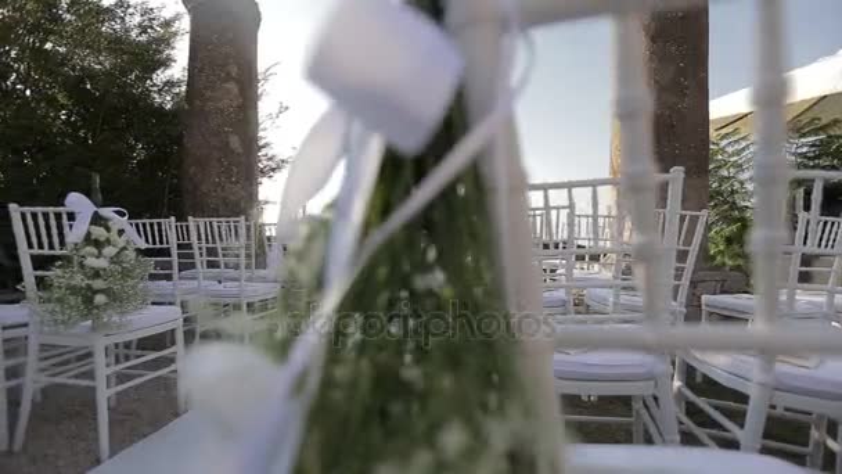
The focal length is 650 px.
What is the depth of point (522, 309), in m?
0.844
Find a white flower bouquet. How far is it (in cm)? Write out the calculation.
Position in the image: (97, 282)
Endpoints: (46, 323), (133, 248)
Size in pixels = √((133 - 46)² + (323 - 248)²) = 115 px
True size ≈ 41.2 cm
Depth = focal length × true size / size in pixels = 650 × 41.2 / 115 = 232.9 cm
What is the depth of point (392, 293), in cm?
78.5
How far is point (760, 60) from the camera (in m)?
0.885
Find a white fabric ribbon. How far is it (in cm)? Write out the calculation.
Position in the image: (87, 215)
Endpoints: (64, 204), (146, 243)
Size in pixels = √((146 - 64)² + (243 - 204)²) = 91 px
True size ≈ 33.6 cm
Depth = focal length × true size / size in pixels = 650 × 33.6 / 91 = 240.0 cm
